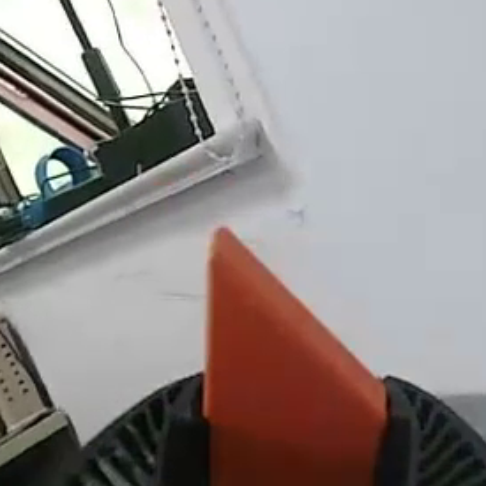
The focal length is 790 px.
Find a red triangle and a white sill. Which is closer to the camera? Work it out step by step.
Red triangle: at (296, 409), depth ≈ 11.8 cm
White sill: at (235, 145), depth ≈ 68.7 cm
Depths: 11.8 < 68.7
Closer: red triangle
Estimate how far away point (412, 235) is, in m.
0.627
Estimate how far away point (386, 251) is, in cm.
65.3
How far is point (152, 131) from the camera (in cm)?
88.8
